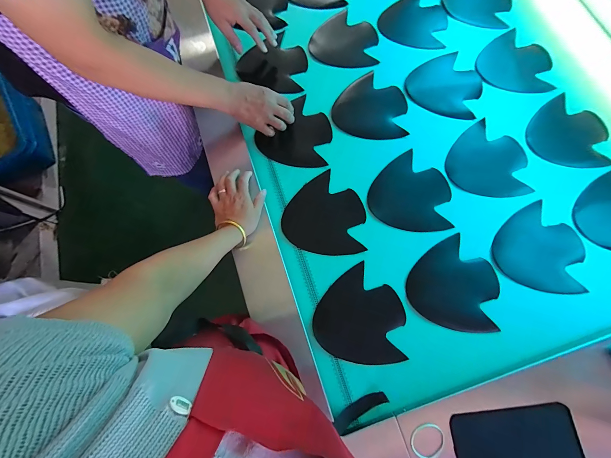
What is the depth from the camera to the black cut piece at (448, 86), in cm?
69.5
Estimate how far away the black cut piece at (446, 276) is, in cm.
56.1
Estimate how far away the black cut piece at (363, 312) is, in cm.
54.6
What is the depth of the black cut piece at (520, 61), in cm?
70.6
